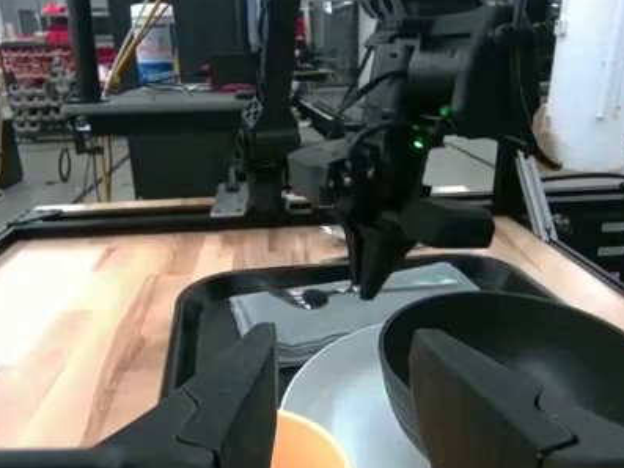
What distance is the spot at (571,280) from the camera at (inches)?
I'd estimate 23.0 in.
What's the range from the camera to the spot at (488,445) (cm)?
Roughly 7.0 cm.
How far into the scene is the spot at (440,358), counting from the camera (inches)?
About 3.4 in from the camera.
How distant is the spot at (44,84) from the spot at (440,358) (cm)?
It's about 573.6 cm.
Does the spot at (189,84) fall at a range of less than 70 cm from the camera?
no
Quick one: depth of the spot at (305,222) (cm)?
I'd estimate 78.0 cm.
